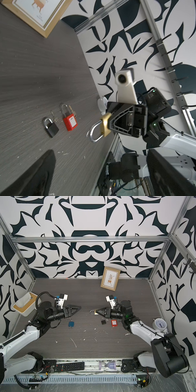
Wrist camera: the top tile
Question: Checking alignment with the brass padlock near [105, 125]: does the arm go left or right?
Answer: right

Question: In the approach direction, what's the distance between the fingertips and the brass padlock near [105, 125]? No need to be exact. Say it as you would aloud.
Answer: nine centimetres

